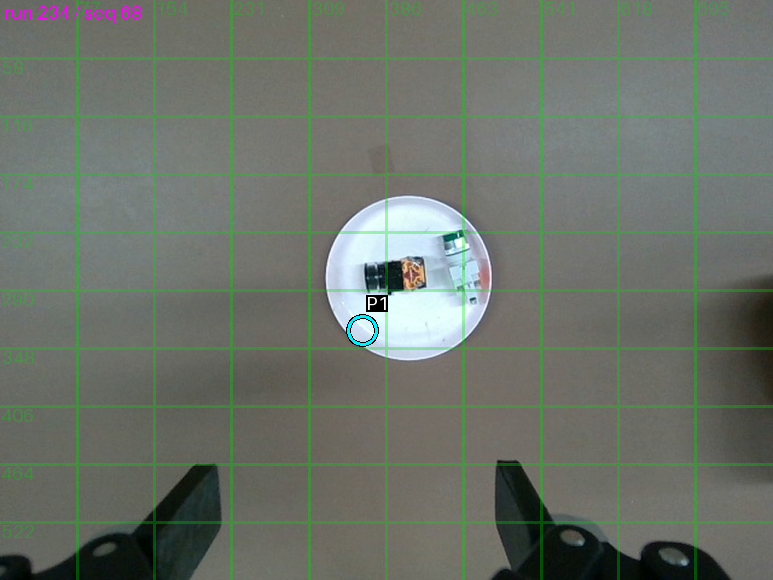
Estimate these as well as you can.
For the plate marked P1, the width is 18.6 centimetres.
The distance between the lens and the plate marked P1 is 54.6 centimetres.
